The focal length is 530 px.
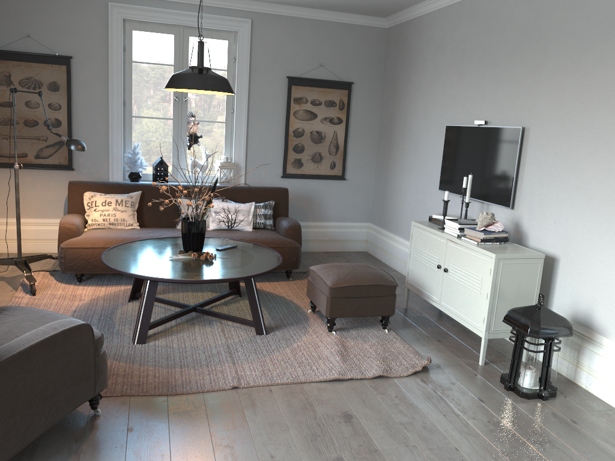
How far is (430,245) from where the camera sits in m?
4.15

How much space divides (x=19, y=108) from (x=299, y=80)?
2882 millimetres

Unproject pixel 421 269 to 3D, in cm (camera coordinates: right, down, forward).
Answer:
(92, 34, 428)

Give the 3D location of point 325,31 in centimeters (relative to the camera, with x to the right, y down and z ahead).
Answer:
(20, -219, 597)

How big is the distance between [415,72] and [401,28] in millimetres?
659

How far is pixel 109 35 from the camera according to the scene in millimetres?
5348

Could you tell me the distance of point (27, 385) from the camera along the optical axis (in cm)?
215

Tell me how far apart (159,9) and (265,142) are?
5.71ft

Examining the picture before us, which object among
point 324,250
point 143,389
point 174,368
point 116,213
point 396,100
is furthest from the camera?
point 324,250

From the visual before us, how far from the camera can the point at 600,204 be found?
3.23 meters

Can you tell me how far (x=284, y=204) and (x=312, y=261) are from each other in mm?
768

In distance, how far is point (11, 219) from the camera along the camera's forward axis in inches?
215

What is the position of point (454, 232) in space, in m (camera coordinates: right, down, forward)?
(1.08, 0.04, 3.91)

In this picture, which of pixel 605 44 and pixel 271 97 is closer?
pixel 605 44

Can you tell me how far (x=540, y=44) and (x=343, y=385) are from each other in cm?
270

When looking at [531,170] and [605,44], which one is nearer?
[605,44]

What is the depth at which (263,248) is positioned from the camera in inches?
169

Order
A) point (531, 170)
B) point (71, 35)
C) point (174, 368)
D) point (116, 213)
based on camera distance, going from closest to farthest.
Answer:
point (174, 368) → point (531, 170) → point (116, 213) → point (71, 35)

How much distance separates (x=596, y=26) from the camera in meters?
3.27

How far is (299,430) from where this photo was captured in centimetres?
263

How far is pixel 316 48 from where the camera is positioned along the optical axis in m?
5.98

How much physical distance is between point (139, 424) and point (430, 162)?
365cm

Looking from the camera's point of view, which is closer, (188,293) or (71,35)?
(188,293)
